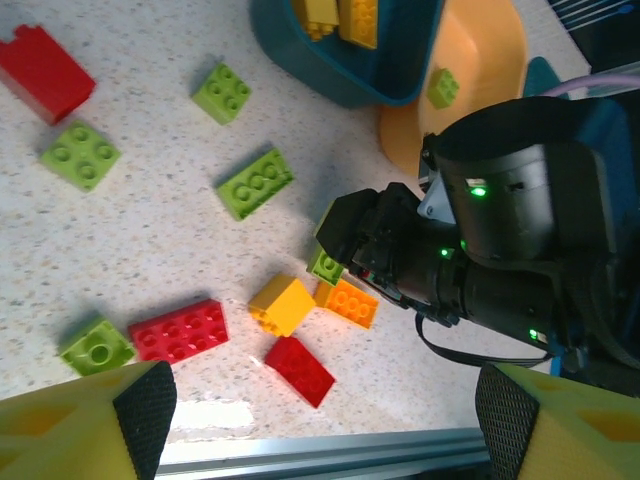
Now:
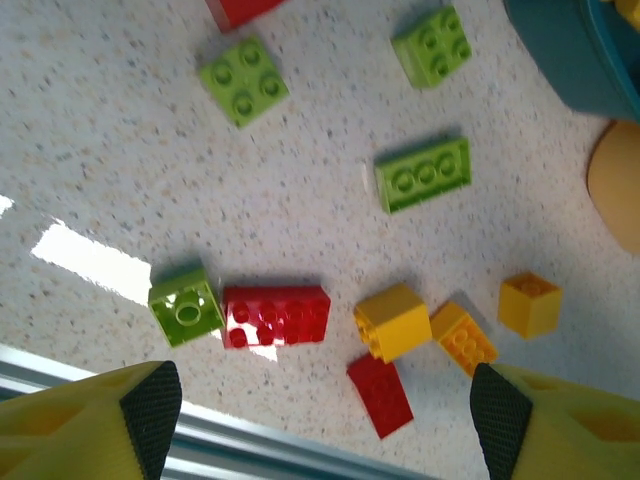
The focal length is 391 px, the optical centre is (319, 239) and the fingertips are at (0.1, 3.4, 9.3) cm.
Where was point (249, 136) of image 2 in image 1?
[103, 197]
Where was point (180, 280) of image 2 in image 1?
[83, 331]
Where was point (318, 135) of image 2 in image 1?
[160, 180]
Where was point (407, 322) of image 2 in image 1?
[289, 297]
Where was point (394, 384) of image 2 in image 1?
[305, 356]
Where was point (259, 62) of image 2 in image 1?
[89, 138]
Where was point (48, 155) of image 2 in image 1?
out of view
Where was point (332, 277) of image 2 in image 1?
[218, 288]
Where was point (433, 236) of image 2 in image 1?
[287, 229]
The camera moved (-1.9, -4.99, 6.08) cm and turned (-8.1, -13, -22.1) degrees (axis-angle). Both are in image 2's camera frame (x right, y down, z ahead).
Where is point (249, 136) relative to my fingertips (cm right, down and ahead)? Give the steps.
Match in image 1: (103, 197)
Lens distortion: small
Corrected for the turn = (103, 197) rotated by (8.1, 13, 22.1) degrees = (239, 88)
Shift in y = 88 - 136 = -48 px
Pixels from centre = 88 - 239 = -151 px
Depth = (focal length · move down - pixels from centre · move ahead) / shift = (391 · (-4.99) - (-151) · 6.08) / (-48) = (-1951.09 - (-918.08)) / (-48) = -1033.01 / (-48) = 21.5 cm
Right of the camera = (x - centre x) · depth / focal length = (249 - 319) · 21.5 / 391 = -3.8 cm
Down from the camera = (y - centre y) · depth / focal length = (136 - 239) · 21.5 / 391 = -5.7 cm
Offset = (right, down, depth) - fingertips = (-3.8, -5.7, 21.5) - (0.1, 3.4, 9.3) = (-3.9, -9.1, 12.2) cm
Would the fingertips close on that exact spot? no
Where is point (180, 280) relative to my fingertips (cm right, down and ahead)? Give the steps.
Match in image 1: (83, 331)
Lens distortion: small
Corrected for the turn = (83, 331) rotated by (8.1, 13, 22.1) degrees = (186, 200)
Shift in y = 200 - 280 = -80 px
Pixels from centre = 200 - 239 = -39 px
Depth = (focal length · move down - pixels from centre · move ahead) / shift = (391 · (-4.99) - (-39) · 6.08) / (-80) = (-1951.09 - (-237.12)) / (-80) = -1713.97 / (-80) = 21.4 cm
Right of the camera = (x - centre x) · depth / focal length = (180 - 319) · 21.4 / 391 = -7.6 cm
Down from the camera = (y - centre y) · depth / focal length = (280 - 239) · 21.4 / 391 = 2.2 cm
Offset = (right, down, depth) - fingertips = (-7.6, 2.2, 21.4) - (0.1, 3.4, 9.3) = (-7.7, -1.2, 12.1) cm
Would the fingertips close on that exact spot? no
